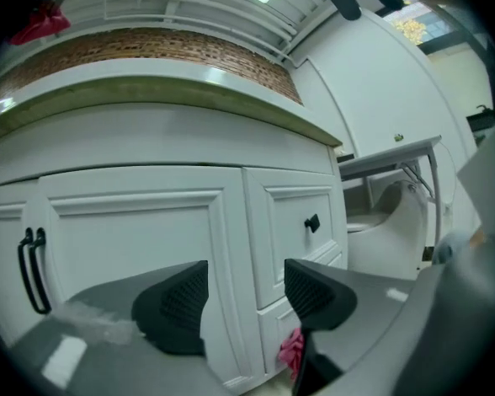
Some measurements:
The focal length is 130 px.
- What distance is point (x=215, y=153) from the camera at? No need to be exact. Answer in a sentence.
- It's roughly 156 mm from the lens.
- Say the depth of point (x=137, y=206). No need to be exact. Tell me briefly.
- 106 mm or so.
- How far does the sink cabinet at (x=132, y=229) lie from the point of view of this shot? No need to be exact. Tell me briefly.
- 103 mm.
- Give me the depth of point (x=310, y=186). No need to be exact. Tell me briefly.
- Around 246 mm.
